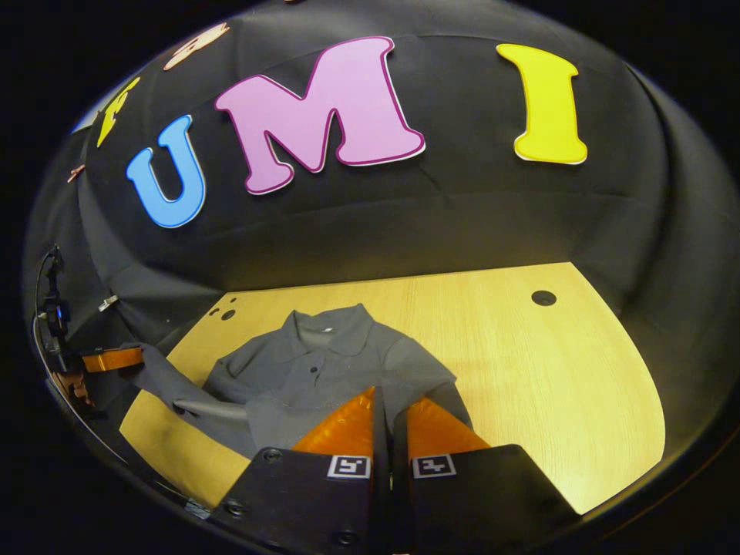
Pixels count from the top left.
For this image, determine the depth of the neck label seen at column 326, row 330.
[a] 10.9 inches
[b] 18.8 inches
[c] 32.4 inches
[d] 6.4 inches
b

Depth to pixel column 559, row 239, please.
[a] 24.9 inches
[b] 16.7 inches
b

What is the distance between the camera and pixel column 544, row 392?
[a] 4.7 inches
[b] 9.1 inches
[c] 2.4 inches
b

